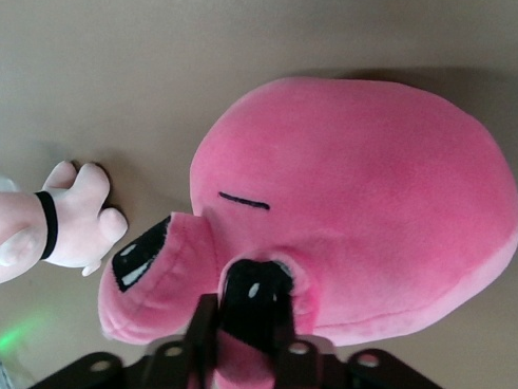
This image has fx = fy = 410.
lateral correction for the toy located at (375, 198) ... 5.7 cm to the right
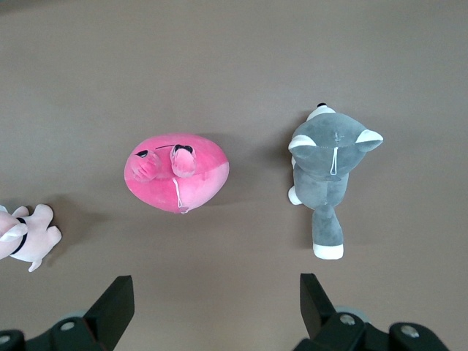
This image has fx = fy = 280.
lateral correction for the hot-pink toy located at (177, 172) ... 7.4 cm to the left
